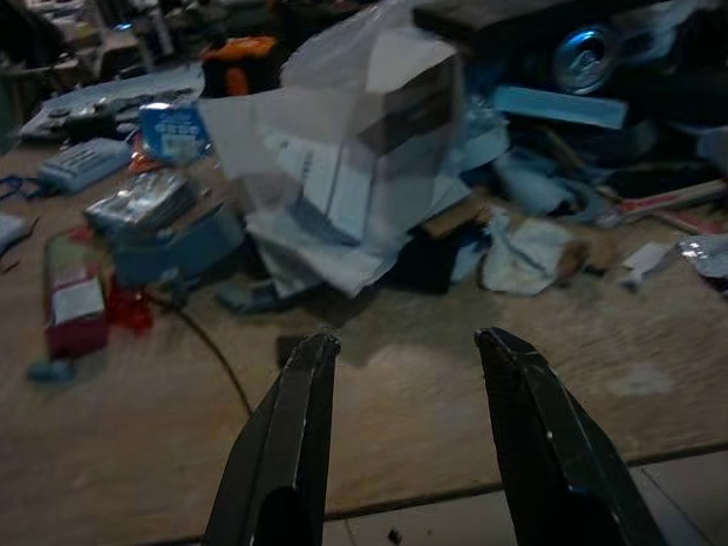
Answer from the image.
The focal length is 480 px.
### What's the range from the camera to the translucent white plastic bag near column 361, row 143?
Approx. 37.7 centimetres

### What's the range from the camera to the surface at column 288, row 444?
Approx. 7.4 centimetres

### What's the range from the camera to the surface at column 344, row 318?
Approx. 32.5 centimetres

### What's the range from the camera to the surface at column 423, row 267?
Approx. 33.0 centimetres

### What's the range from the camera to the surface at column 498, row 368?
Approx. 10.2 centimetres

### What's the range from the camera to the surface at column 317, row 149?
Approx. 35.4 centimetres

